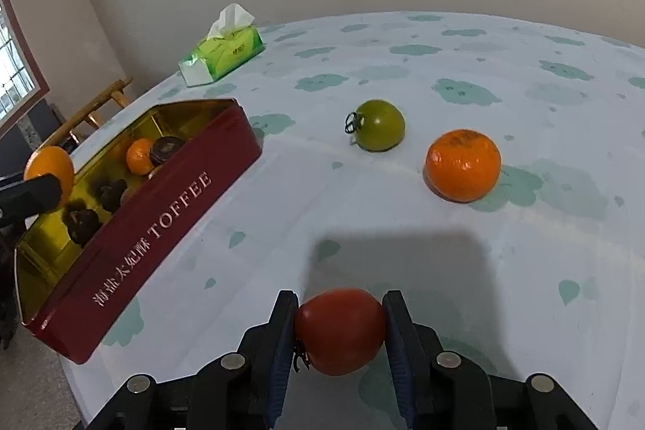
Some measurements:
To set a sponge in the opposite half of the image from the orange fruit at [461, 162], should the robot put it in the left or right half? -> left
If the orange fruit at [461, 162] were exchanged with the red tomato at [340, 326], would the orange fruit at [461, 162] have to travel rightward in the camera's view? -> no
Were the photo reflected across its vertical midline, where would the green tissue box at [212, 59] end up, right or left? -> right
